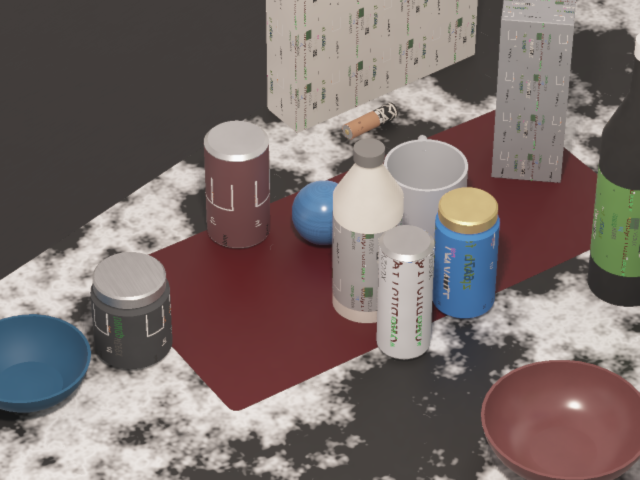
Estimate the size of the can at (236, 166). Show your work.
Actual size ≈ 13.3 cm
Opposite edges: (235, 121), (239, 248)
Size in the image = sqrt((239 - 235)^2 + (248 - 121)^2) = 127 px
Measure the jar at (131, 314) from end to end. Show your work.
Actual size ≈ 11.3 cm
Opposite edges: (127, 252), (135, 368)
Size in the image = sqrt((135 - 127)^2 + (368 - 252)^2) = 116 px
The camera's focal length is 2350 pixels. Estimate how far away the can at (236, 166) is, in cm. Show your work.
Depth = focal length * actual size / size in the image = 2350 * 13.3 / 127 = 246.1 cm
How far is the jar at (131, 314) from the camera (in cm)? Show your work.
Depth = focal length * actual size / size in the image = 2350 * 11.3 / 116 = 228.9 cm
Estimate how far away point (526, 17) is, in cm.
239.4
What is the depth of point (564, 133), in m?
2.473
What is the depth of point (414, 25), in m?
2.606
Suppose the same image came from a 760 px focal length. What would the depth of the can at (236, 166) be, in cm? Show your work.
Depth = focal length * actual size / size in the image = 760 * 13.3 / 127 = 79.6 cm
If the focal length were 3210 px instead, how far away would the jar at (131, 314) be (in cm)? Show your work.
Depth = focal length * actual size / size in the image = 3210 * 11.3 / 116 = 312.7 cm
